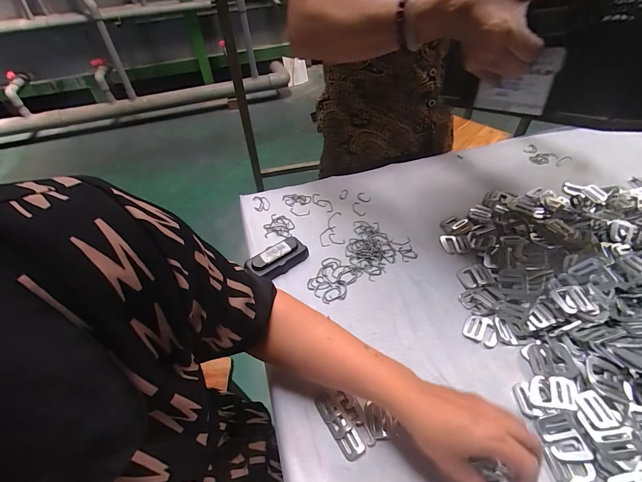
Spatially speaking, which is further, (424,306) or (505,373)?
(424,306)

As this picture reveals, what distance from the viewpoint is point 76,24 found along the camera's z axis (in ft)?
6.604

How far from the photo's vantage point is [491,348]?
17.26 inches

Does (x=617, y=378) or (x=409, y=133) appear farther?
(x=409, y=133)

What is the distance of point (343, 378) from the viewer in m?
0.330

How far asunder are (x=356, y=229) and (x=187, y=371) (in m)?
0.392

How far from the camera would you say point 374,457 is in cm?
35.5

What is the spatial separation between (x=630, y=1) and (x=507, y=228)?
0.349 m

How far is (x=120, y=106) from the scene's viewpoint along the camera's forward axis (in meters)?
2.359

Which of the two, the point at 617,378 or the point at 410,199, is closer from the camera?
the point at 617,378

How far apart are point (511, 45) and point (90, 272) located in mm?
429

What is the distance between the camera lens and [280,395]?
404 mm

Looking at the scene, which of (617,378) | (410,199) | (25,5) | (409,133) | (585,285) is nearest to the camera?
(617,378)

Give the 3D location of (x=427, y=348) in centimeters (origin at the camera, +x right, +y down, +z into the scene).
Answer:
(14.6, 14.6, 44.0)

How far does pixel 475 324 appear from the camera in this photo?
1.503ft

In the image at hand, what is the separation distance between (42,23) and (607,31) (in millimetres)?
2871

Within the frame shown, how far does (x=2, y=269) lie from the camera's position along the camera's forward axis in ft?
0.483

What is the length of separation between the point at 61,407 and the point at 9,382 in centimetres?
2.8

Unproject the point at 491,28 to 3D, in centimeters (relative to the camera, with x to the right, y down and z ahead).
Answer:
(17.9, -22.3, 33.8)

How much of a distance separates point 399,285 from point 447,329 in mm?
92

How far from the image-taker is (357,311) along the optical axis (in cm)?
47.7

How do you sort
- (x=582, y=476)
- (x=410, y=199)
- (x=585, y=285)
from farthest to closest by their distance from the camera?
(x=410, y=199) → (x=585, y=285) → (x=582, y=476)

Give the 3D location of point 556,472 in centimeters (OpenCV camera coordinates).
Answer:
(24.9, 24.4, 34.4)
